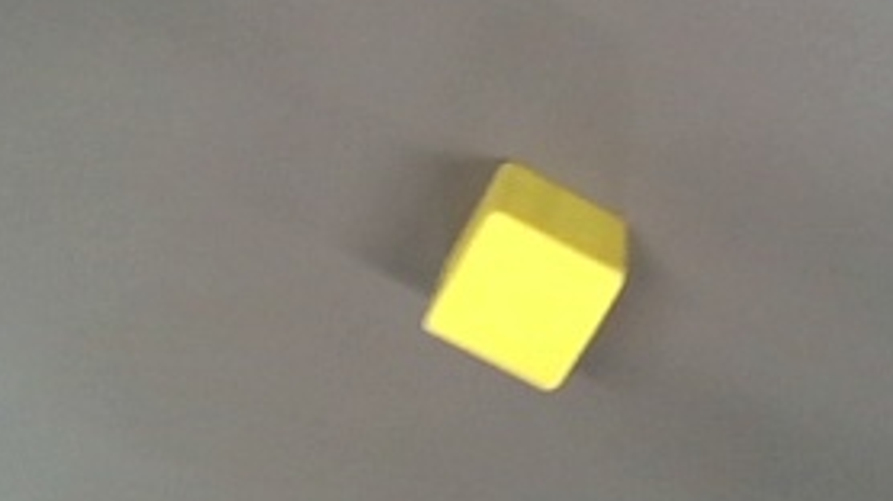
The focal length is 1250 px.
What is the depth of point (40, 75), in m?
0.452
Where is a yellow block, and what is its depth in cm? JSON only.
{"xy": [528, 274], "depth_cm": 40.3}
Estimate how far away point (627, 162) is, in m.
0.440
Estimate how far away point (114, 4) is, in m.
0.441
